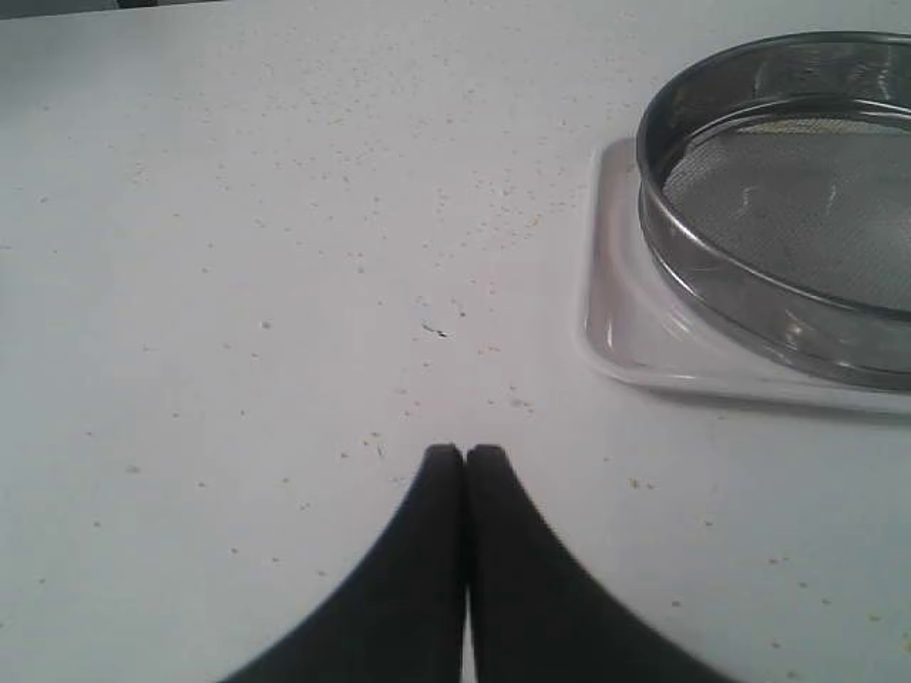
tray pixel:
627,320
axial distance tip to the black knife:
no black knife in view
